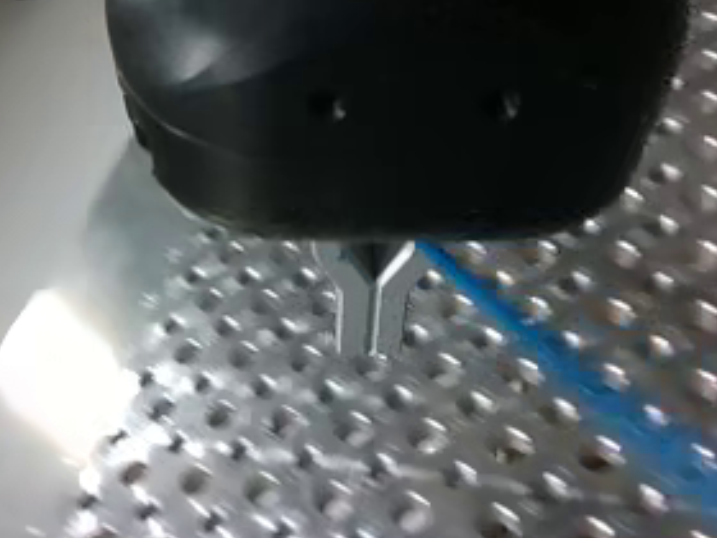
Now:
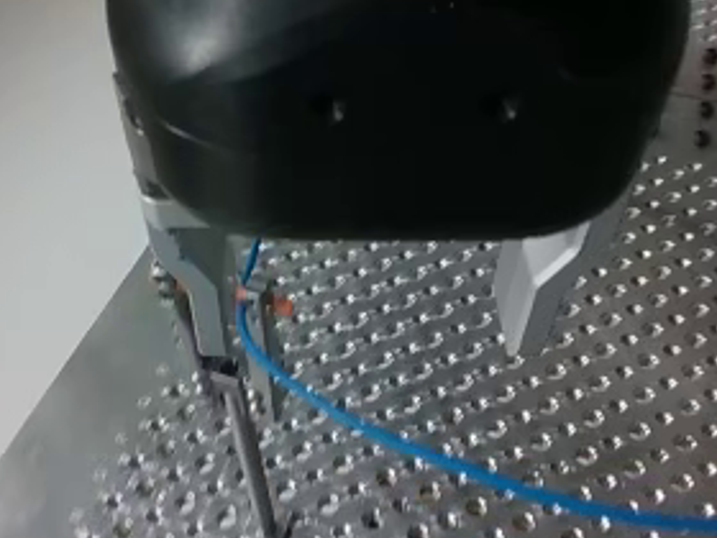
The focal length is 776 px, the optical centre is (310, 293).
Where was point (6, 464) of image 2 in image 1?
[82, 237]
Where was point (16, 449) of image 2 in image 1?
[91, 220]
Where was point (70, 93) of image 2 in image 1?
out of view
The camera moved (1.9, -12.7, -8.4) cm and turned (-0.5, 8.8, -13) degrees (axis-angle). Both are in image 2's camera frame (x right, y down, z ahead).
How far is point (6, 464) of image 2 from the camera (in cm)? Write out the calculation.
In image 1: (82, 237)
Lens distortion: small
Corrected for the turn = (82, 237) rotated by (0.5, -8.8, 13) degrees = (-33, 160)
Shift in y = 160 - 464 = -304 px
Pixels from centre = 160 - 293 = -133 px
Depth = (focal length × move down - pixels from centre × move ahead) / shift = (776 × (-12.7) - (-133) × (-8.4)) / (-304) = (-9855.2 - 1117.2) / (-304) = -10972.4 / (-304) = 36.1 cm
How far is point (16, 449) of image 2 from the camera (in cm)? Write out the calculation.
In image 1: (91, 220)
Lens distortion: small
Corrected for the turn = (91, 220) rotated by (0.5, -8.8, 13) degrees = (-19, 145)
Shift in y = 145 - 449 = -304 px
Pixels from centre = 145 - 293 = -148 px
Depth = (focal length × move down - pixels from centre × move ahead) / shift = (776 × (-12.7) - (-148) × (-8.4)) / (-304) = (-9855.2 - 1243.2) / (-304) = -11098.4 / (-304) = 36.5 cm
